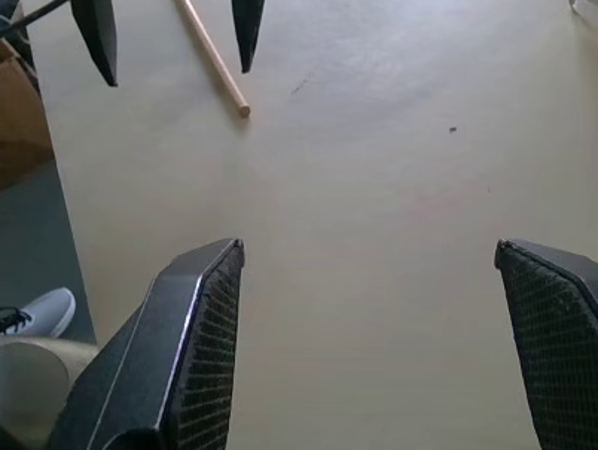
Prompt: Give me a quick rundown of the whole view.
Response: Open black gripper fingers with textured pads sit over a mostly bare, pale tabletop. A light wooden rod lies near the top, with two dark pointed tips on either side of it that look like another gripper. Off the left edge of the table you can see the floor, a grey shoe and something brown.

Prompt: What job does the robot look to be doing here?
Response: It's probably getting ready to pick something up off the table, since the jaws are open and empty, but the exact task isn't clear.

Prompt: How far away from the viewer does the stick seen at (207, 39) sit? Round it.
Response: About 15 inches.

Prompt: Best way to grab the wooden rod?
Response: Close the fingers across its narrow width, lined up square to its length, with light pressure so it doesn't roll.

Prompt: How far do you reckon the stick seen at (207, 39) is from the spot at (521, 249)? Round it.
Response: About 13 inches.

